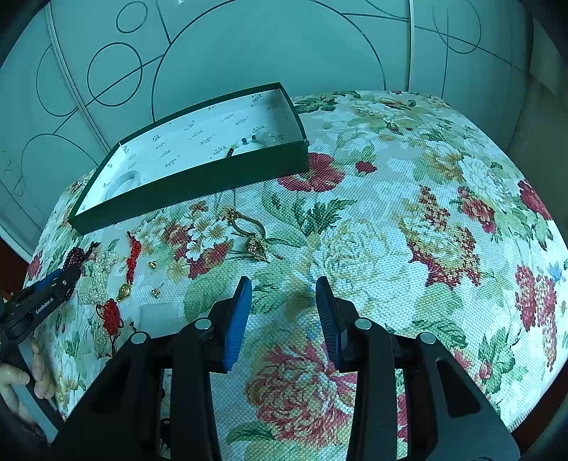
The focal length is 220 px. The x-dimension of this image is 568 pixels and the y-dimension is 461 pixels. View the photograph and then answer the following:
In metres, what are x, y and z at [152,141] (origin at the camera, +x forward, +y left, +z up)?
(0.338, 0.252, 0.167)

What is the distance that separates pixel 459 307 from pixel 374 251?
7.7 centimetres

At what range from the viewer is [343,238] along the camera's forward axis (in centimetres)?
15.4

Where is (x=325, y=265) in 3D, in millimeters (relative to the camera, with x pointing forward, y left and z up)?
(144, -28, -24)

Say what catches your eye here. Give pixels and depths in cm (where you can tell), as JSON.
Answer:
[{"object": "gold necklace", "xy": [254, 234]}, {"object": "white card", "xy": [159, 314], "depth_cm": 13.3}]

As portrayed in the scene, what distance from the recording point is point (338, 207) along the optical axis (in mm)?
173

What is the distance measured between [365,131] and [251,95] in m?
0.199

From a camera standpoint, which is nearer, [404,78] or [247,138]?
[247,138]

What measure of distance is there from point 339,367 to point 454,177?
21.9 centimetres

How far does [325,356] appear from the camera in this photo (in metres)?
0.109

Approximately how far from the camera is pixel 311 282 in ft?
0.455

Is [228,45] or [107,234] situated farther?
[228,45]

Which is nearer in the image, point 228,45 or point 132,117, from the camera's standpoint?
point 228,45

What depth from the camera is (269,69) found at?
1.073 feet

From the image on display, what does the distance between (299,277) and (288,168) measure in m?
0.104

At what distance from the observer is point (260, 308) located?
0.437ft

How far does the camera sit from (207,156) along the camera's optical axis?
253mm

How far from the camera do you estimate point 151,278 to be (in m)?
0.159
